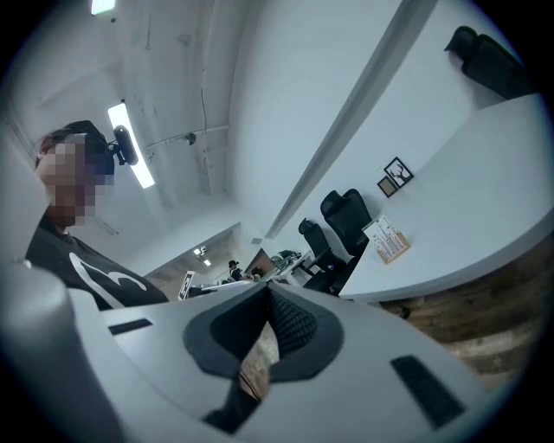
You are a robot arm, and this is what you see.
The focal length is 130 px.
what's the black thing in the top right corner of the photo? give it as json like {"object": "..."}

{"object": "office chair"}

distance from camera to pixel (235, 113), in meters?

approx. 1.55 m

Which is farther away in this picture, the point at (387, 239) or pixel (331, 167)?

pixel (331, 167)

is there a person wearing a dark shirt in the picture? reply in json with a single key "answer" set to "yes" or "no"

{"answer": "yes"}

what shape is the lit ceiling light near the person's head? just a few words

a long, thin rectangle

